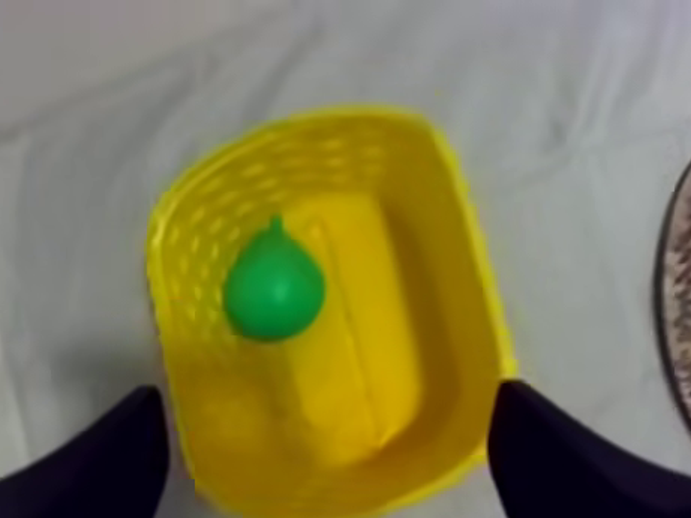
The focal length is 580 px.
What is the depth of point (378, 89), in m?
0.46
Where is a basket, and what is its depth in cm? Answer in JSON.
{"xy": [333, 419], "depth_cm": 41.6}
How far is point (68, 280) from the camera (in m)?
0.49
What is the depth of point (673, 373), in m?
0.37
